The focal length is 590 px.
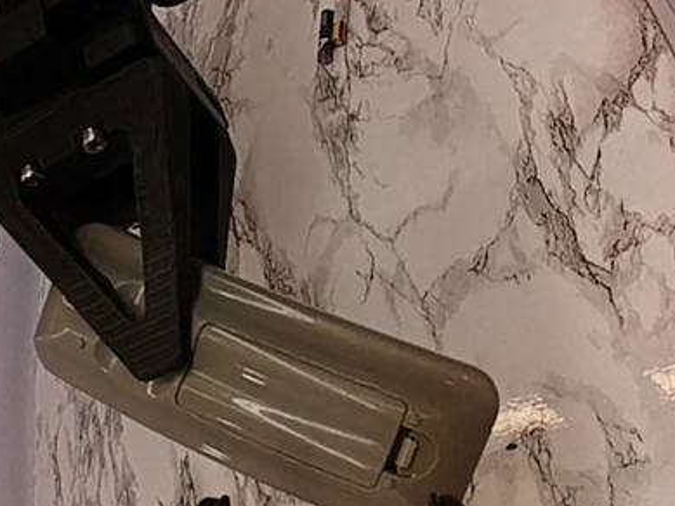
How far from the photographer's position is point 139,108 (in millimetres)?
140

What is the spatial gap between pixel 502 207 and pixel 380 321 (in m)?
0.092

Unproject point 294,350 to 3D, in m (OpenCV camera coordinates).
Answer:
(-0.011, 0.024, 0.145)

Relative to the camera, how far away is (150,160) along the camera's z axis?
0.141m

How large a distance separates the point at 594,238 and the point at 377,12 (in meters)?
0.220

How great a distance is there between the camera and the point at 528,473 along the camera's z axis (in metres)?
0.248

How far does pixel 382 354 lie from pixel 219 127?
0.305 feet

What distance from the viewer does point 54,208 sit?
15.4 cm

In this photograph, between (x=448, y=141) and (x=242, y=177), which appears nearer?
(x=448, y=141)

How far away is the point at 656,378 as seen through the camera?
0.721ft

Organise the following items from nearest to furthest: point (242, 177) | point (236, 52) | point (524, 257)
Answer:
1. point (524, 257)
2. point (242, 177)
3. point (236, 52)

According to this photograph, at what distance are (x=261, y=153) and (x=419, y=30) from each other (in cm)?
14.9

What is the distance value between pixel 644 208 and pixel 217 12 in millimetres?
433

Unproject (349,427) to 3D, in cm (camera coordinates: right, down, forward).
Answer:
(0.3, 4.3, 13.9)

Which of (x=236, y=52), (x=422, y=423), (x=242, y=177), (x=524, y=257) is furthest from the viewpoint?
(x=236, y=52)

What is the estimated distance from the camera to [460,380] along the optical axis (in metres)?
0.139

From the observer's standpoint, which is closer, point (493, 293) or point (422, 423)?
point (422, 423)

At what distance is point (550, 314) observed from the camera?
25.9 cm

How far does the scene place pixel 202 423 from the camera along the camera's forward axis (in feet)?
0.482

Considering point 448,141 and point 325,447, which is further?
point 448,141

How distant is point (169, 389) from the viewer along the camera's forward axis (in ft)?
0.486

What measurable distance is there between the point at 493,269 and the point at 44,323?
0.677 ft

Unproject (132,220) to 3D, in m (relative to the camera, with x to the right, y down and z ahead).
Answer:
(-0.066, -0.010, 0.182)
